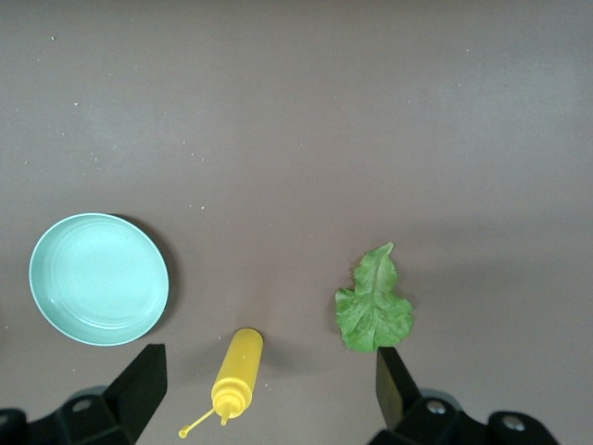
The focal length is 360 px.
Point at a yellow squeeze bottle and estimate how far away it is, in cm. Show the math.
Location: (233, 387)
Edges: (215, 382), (250, 402)
Size in the image = √((250 - 215)² + (402 - 382)²) = 40 px
Real size ≈ 4.8 cm
Distance = focal length × real size / size in the image = 360 × 4.8 / 40 = 43.2 cm
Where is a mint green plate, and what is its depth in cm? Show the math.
Location: (97, 273)
Edges: (30, 279), (168, 279)
Size in the image = 168 - 30 = 138 px
Real size ≈ 19.7 cm
Distance = focal length × real size / size in the image = 360 × 19.7 / 138 = 51.4 cm
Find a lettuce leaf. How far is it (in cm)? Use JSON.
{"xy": [373, 319], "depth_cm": 53.7}
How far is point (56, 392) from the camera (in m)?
0.566
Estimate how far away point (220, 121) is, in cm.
49.8
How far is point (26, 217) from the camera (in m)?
0.520
